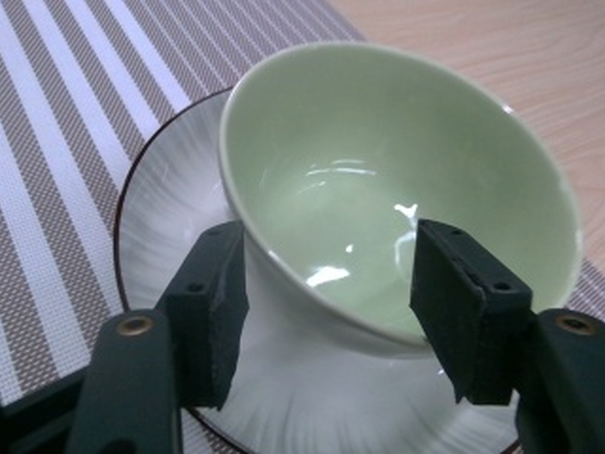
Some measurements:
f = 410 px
### the pale green bowl @ (x=363, y=161) further than 8 cm from cam
Format: JSON
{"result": true}

### What's the as-the-crow-flies distance from the spot at (x=328, y=133) to the striped placemat @ (x=4, y=142) (centimeters)? Round it. Format: JSON
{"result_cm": 15}

### Quick one: how much further out is the spot at (x=203, y=65) than the spot at (x=307, y=99) (centimeters)? Round it. Format: JSON
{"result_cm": 8}

### Report the depth value at the striped placemat @ (x=4, y=142). Report lengths in centimeters. Round it. Format: JSON
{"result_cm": 18}

### The white plate @ (x=165, y=190) — depth (centimeters)? Round it. Format: JSON
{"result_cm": 17}

### Under 10 cm from the camera, the spot at (x=328, y=133)? Format: JSON
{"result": false}

### The spot at (x=354, y=137) further away than the spot at (x=55, y=265)? Format: JSON
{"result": true}

### Find the depth of the spot at (x=397, y=150). Report lengths in centimeters. Round it. Format: JSON
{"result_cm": 19}

